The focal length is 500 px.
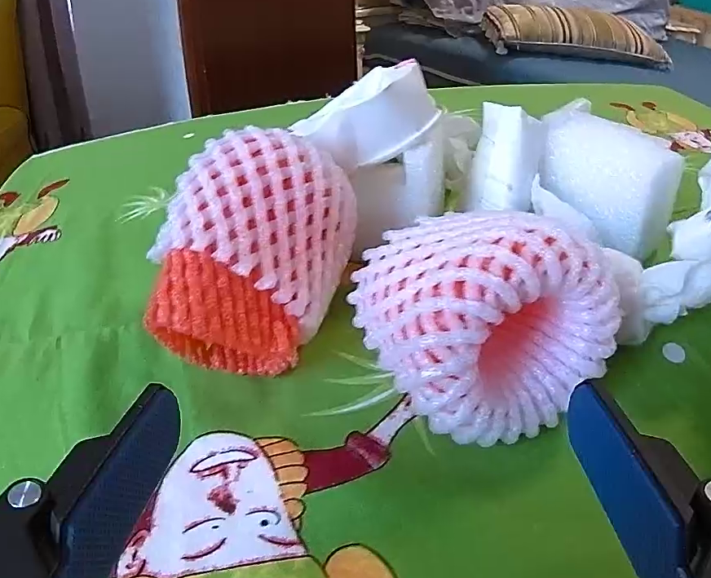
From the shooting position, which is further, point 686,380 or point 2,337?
point 2,337

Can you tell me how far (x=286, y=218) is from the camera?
188 mm

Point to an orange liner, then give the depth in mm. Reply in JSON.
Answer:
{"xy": [218, 307], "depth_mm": 167}

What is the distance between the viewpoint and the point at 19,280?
26.4 cm

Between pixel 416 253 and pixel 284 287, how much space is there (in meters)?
0.052

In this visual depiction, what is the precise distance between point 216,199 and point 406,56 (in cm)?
168.6

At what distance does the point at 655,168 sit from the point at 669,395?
11.2 cm

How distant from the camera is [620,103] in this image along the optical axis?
0.490 m

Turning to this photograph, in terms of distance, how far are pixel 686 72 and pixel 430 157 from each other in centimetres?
153.9

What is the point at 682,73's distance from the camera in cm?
121.0

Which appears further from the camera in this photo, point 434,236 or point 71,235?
point 71,235

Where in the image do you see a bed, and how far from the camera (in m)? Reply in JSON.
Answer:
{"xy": [617, 58], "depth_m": 1.216}

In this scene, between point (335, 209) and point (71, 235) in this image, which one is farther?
point (71, 235)

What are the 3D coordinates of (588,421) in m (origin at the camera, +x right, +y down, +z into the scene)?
(0.051, 0.030, 0.101)

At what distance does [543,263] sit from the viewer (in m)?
0.145

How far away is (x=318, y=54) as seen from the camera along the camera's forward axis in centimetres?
73.9

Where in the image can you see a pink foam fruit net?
(479, 318)

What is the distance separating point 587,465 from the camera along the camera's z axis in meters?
0.100

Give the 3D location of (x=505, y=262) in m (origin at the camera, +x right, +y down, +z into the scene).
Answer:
(0.044, -0.007, 0.143)

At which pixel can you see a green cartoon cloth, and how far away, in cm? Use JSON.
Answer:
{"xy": [31, 335], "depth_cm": 22.4}

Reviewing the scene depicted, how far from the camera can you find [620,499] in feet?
0.272
